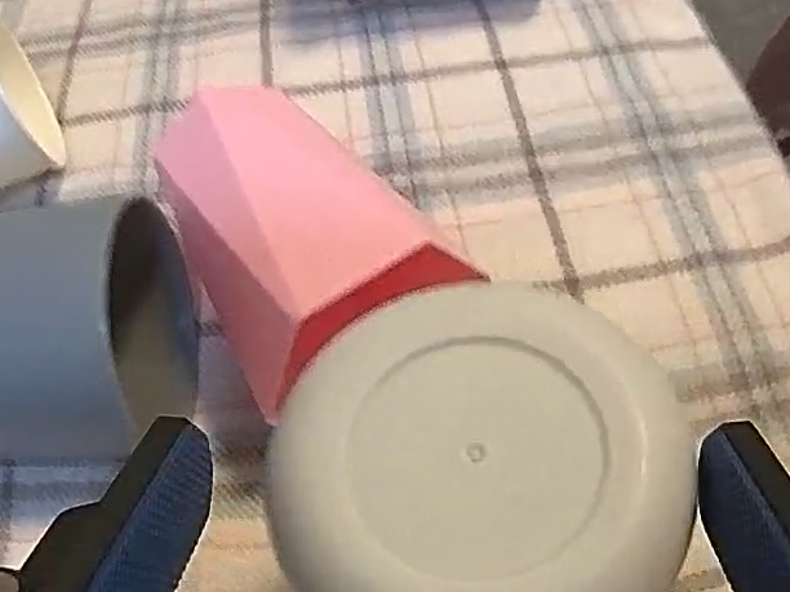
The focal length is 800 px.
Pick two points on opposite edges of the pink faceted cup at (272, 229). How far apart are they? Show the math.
True size: about 5.6 cm
Edge pixels: (194, 283), (366, 165)
Size in the image = sqrt((366 - 194)^2 + (283 - 165)^2) = 209 px
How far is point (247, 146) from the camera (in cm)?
21.1
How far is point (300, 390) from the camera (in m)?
0.118
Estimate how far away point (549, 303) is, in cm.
12.4
